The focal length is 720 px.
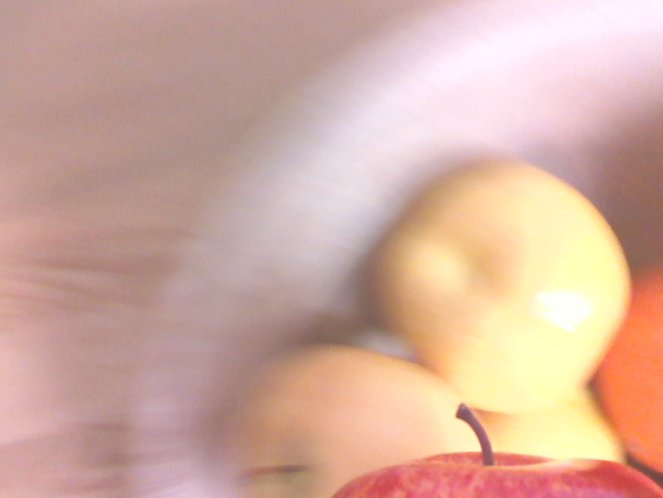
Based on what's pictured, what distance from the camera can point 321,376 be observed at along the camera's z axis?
0.790 feet

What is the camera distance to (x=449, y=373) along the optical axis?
0.24 metres

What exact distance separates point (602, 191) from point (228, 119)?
0.540 feet

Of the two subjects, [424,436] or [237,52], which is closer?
[424,436]

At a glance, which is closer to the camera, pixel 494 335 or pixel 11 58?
pixel 494 335

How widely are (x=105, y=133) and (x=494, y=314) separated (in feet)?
0.66

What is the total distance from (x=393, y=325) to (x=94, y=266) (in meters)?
0.15

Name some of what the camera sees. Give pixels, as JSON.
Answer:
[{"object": "apple", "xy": [496, 492]}]

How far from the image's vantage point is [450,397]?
0.24 meters

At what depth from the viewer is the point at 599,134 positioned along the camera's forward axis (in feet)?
0.91

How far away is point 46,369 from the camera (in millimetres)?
338

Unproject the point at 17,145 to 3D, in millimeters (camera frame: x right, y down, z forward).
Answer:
(-146, -48, 337)

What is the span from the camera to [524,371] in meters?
0.23

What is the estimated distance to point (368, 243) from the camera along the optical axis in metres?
0.28

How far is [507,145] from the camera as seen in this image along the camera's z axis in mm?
274

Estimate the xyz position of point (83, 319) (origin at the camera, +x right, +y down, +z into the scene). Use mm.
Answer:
(-115, 32, 337)

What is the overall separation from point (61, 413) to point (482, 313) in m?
0.21
